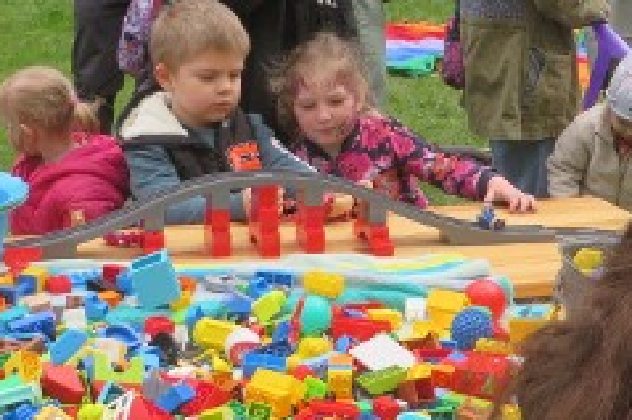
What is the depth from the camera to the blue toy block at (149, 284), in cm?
273.2
